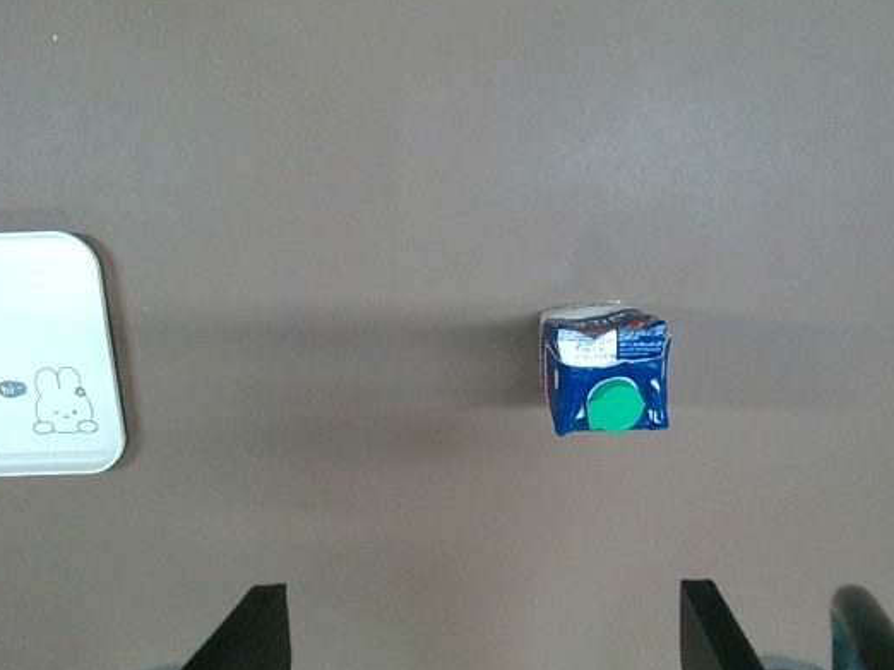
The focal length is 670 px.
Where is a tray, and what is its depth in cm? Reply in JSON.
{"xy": [36, 357], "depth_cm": 59.4}
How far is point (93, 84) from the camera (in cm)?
55.4
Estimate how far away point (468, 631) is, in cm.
64.6
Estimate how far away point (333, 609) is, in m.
0.644
